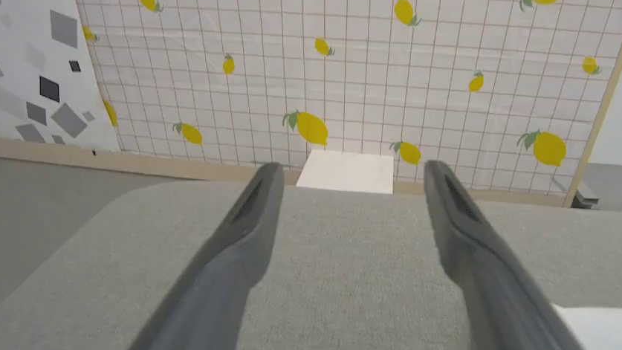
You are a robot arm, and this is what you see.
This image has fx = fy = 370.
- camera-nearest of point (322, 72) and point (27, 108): point (322, 72)
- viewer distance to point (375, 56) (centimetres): 82.5
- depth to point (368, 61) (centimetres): 83.4
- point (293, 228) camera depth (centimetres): 38.7
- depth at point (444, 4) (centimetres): 73.6
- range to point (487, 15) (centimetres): 72.9
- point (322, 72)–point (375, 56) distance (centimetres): 13.3
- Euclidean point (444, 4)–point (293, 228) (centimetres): 62.2
